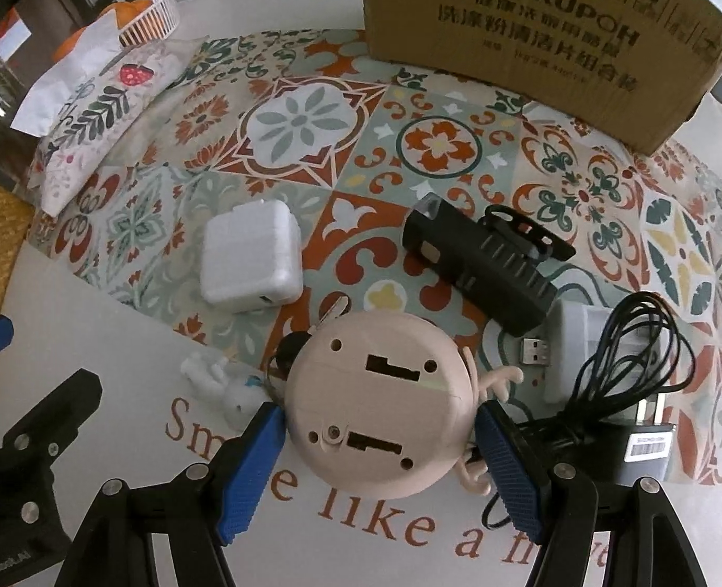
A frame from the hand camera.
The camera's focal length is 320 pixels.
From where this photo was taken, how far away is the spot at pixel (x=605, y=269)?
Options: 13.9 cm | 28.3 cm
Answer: 13.9 cm
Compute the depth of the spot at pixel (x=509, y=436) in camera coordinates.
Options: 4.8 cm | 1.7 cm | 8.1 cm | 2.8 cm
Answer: 8.1 cm
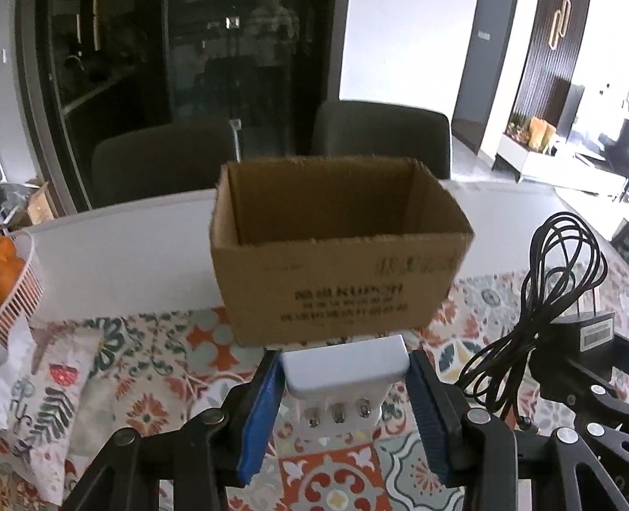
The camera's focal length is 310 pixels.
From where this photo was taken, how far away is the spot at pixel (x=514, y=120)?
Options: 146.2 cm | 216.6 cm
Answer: 216.6 cm
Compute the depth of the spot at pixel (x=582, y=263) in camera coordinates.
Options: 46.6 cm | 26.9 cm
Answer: 46.6 cm
